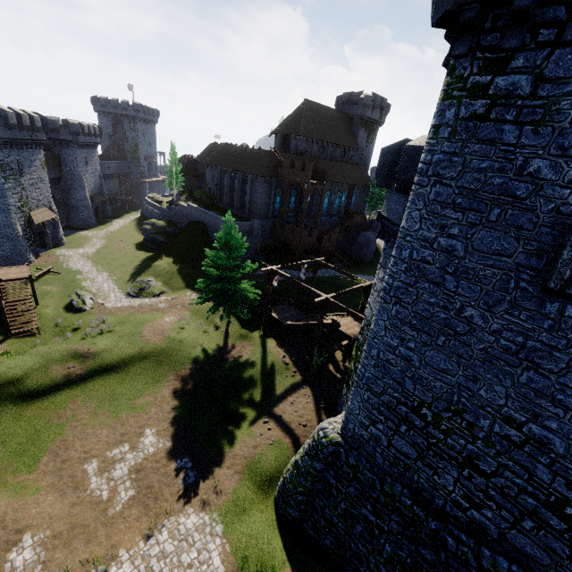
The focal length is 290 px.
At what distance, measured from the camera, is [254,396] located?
20.6 metres

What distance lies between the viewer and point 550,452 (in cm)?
681

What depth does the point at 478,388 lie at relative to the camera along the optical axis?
25.3ft

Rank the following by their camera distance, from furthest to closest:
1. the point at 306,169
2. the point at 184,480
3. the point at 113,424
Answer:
the point at 306,169 → the point at 113,424 → the point at 184,480

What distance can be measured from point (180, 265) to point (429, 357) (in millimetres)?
36368

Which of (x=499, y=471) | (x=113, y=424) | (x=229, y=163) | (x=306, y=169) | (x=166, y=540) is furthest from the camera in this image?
(x=229, y=163)

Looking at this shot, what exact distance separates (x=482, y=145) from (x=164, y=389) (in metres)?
21.9

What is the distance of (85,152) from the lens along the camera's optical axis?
2019 inches

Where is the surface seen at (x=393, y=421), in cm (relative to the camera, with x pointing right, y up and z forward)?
(373, -469, 991)

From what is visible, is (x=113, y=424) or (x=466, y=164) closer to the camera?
(x=466, y=164)

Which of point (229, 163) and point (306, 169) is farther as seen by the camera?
point (229, 163)

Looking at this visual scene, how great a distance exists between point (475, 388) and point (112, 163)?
78.7 meters

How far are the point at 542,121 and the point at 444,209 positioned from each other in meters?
2.43

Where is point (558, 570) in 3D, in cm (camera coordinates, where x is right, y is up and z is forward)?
(679, -710, 713)

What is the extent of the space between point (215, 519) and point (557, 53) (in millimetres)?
19076

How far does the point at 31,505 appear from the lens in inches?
506

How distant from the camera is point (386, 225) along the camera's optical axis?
574 inches

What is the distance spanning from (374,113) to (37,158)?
53105mm

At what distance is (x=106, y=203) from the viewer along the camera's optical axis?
60281 mm

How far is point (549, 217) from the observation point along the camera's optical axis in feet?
20.0

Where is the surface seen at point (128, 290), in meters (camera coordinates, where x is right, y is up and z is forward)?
(-18.18, -0.46, 32.97)

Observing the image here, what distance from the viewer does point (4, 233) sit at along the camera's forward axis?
33.1m

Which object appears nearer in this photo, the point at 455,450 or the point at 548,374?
the point at 548,374
